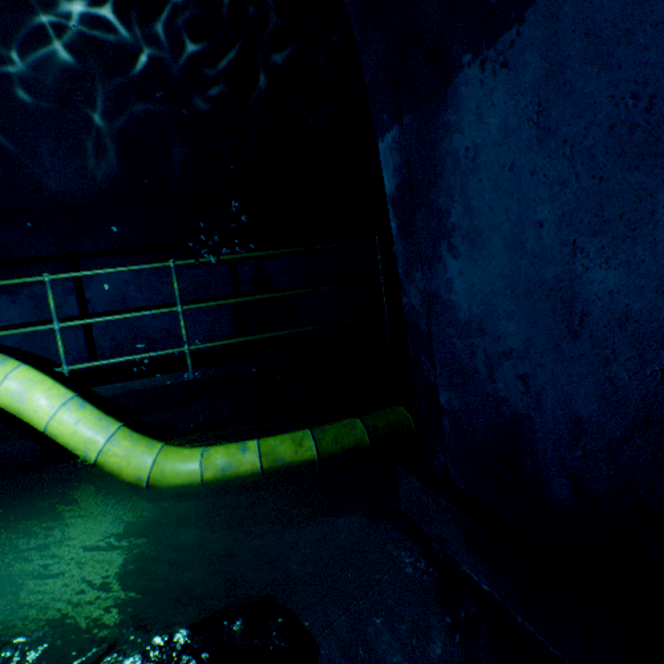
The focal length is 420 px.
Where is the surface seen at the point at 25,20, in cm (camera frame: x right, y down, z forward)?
(-304, -308, 410)

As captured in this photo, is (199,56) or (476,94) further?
(199,56)

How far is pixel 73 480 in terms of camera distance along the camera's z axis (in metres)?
4.33

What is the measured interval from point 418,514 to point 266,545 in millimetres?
1024

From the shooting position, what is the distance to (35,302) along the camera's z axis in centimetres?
538

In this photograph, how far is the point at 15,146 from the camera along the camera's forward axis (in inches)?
193

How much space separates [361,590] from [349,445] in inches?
77.0

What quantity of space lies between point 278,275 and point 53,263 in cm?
302

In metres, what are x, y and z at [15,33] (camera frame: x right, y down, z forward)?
(-3.21, -3.00, 4.17)

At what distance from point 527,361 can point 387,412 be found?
2.83m

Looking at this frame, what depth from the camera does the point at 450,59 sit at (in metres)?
1.43

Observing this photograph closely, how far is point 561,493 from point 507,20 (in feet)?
4.46

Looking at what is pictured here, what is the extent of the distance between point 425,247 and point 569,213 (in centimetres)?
68

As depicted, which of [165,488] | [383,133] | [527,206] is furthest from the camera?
[165,488]

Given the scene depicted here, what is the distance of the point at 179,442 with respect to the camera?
4.85m

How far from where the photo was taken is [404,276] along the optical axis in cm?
198

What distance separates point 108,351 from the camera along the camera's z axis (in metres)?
5.71

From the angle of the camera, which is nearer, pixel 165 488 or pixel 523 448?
pixel 523 448

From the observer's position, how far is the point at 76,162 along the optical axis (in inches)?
206

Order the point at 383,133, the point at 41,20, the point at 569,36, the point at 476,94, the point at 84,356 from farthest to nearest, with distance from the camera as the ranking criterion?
the point at 84,356, the point at 41,20, the point at 383,133, the point at 476,94, the point at 569,36

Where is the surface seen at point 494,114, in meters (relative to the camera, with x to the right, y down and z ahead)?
(0.48, -0.64, 1.30)

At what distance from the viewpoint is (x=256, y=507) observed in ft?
10.2

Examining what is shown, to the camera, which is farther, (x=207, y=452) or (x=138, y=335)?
(x=138, y=335)
